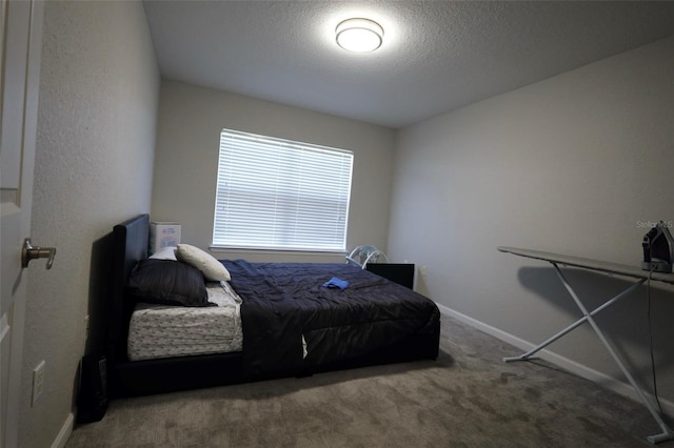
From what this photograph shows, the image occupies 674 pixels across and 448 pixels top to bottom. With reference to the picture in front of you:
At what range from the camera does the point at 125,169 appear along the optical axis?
2242 mm

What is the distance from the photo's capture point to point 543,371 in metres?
2.55

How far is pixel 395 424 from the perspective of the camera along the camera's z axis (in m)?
1.77

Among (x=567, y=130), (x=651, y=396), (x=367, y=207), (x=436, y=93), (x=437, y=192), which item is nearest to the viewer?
(x=651, y=396)

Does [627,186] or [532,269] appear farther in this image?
[532,269]

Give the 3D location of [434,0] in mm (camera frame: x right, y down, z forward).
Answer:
(617, -1418, 2004)

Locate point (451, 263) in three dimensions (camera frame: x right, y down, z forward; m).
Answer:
(1.38, 0.48, 3.82)

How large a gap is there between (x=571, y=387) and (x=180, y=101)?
184 inches

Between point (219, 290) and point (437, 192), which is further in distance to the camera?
point (437, 192)

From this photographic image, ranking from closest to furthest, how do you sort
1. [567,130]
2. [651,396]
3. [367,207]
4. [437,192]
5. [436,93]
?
[651,396] → [567,130] → [436,93] → [437,192] → [367,207]

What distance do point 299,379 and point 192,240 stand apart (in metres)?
2.49

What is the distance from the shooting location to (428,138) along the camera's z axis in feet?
14.2

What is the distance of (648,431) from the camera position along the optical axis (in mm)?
1888

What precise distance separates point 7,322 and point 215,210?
351 cm

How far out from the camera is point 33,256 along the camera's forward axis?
714mm

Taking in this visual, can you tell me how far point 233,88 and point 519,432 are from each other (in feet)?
13.5

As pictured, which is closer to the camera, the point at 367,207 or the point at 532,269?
the point at 532,269

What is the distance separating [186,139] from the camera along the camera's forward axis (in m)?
3.80

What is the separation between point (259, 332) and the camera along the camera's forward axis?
6.64ft

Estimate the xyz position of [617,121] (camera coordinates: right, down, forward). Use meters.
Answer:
(2.14, -0.78, 2.42)

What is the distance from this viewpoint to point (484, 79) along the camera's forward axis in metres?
3.02

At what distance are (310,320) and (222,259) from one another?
2.26m

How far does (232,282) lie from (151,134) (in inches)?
72.0
